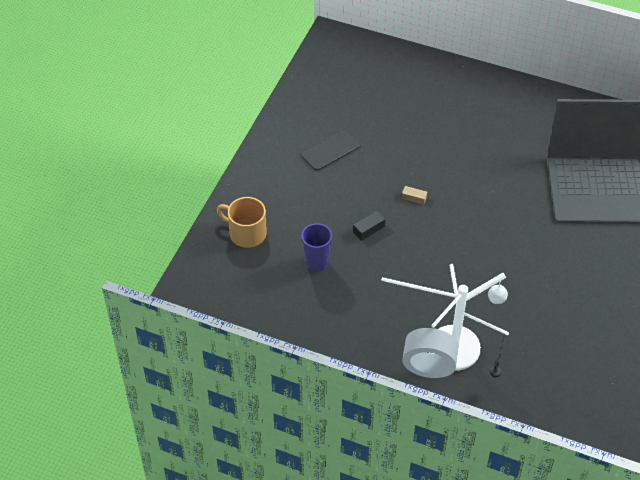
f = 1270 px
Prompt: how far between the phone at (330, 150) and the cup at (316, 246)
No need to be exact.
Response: 0.4 meters

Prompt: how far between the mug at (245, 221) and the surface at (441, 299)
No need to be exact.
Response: 0.5 meters

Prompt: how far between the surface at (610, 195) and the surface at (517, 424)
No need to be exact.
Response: 0.8 meters

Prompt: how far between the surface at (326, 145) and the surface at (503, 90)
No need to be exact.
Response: 0.5 meters

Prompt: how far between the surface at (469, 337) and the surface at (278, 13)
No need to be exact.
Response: 2.1 meters

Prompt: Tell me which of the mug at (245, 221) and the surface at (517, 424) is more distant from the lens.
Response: the mug at (245, 221)

